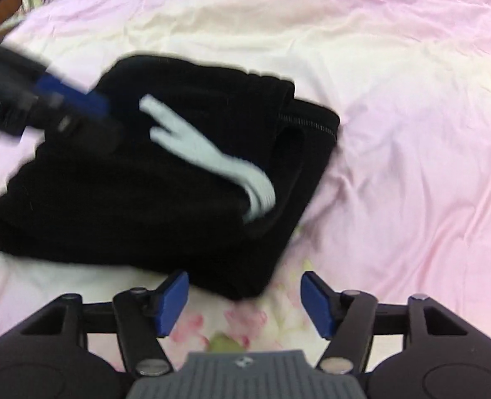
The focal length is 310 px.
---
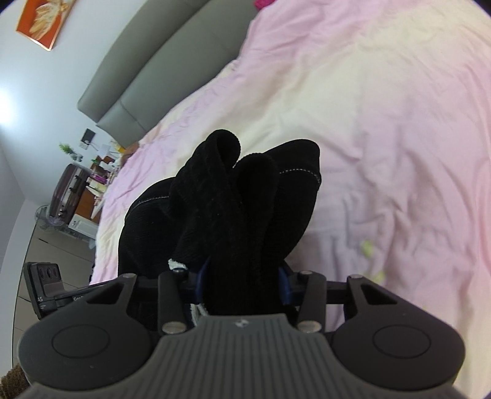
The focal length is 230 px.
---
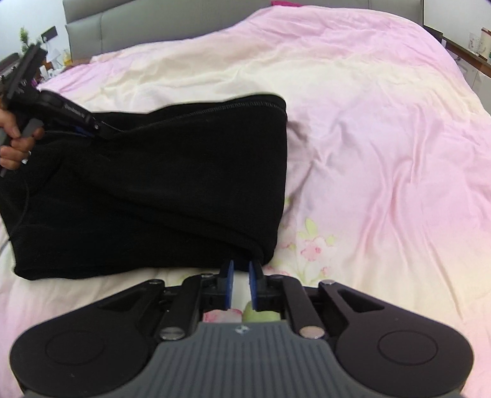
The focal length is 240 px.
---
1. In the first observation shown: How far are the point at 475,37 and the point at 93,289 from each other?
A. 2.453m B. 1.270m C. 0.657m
C. 0.657m
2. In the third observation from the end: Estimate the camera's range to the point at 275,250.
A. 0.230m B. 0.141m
A. 0.230m
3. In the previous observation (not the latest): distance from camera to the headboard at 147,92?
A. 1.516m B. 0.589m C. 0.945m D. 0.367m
C. 0.945m
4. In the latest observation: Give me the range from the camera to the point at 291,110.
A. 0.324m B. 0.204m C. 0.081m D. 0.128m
A. 0.324m
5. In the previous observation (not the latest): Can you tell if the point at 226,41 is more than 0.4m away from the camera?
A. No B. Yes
B. Yes
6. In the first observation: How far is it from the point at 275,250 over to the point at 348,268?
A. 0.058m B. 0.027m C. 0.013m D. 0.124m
A. 0.058m
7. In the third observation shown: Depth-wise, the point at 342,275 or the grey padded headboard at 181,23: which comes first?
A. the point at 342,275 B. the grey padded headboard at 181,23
A. the point at 342,275
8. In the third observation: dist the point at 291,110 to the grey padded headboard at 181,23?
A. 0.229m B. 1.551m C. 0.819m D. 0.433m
C. 0.819m
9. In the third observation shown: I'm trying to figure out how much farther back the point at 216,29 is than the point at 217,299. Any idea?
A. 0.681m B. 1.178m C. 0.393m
A. 0.681m
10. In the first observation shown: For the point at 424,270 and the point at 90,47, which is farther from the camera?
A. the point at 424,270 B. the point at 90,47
B. the point at 90,47
